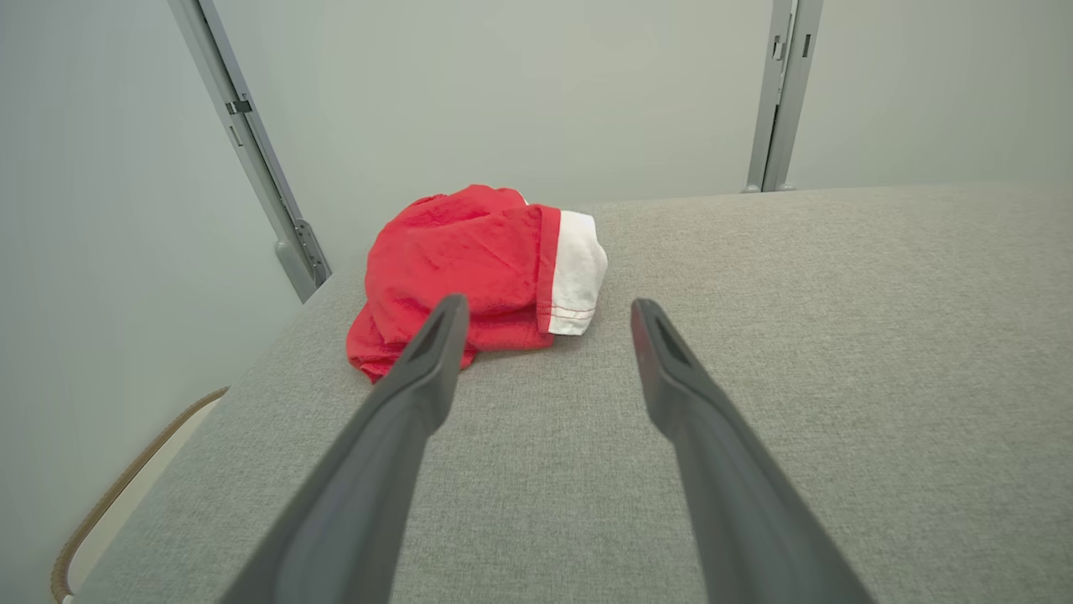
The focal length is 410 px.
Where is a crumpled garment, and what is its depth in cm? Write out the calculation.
Pixel: (470, 252)
Opposite edges: (365, 302), (599, 243)
Span in the image = √((599 - 365)² + (302 - 243)²) = 241 px
Physical span ≈ 16.8 cm
Depth = focal length · physical span / span in the image = 410 · 16.8 / 241 = 28.6 cm
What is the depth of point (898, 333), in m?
0.250
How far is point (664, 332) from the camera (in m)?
0.092
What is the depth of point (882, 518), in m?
0.175
